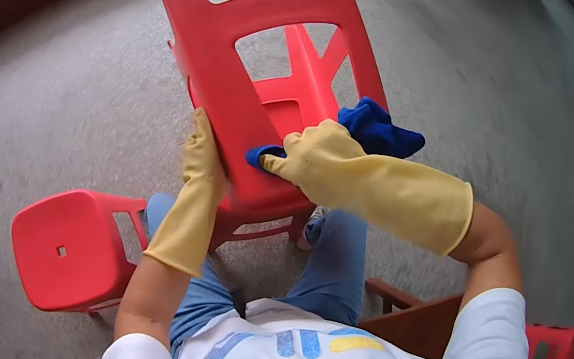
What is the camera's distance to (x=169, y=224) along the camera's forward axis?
389 millimetres

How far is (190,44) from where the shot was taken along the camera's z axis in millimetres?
435

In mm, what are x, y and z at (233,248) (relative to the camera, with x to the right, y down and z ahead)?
(-195, 263, 1172)

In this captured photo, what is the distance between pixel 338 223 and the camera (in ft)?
2.61

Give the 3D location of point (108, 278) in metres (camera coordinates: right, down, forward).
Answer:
(-0.405, 0.244, 0.636)

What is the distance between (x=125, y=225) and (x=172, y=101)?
0.57 metres

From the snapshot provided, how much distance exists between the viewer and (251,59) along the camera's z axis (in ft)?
4.50

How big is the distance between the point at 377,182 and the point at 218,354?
0.800ft

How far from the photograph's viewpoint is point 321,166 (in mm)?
353

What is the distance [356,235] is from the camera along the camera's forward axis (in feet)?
2.55

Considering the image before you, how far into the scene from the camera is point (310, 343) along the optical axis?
0.29 meters

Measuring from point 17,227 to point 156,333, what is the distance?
58.3 centimetres

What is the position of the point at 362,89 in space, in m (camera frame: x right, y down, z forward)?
(0.122, -0.137, 0.475)

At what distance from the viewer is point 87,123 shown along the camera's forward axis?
1.15m

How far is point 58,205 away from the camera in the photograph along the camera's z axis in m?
0.61

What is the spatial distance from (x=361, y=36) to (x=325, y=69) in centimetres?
26.2

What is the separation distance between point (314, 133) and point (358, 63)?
0.18 m
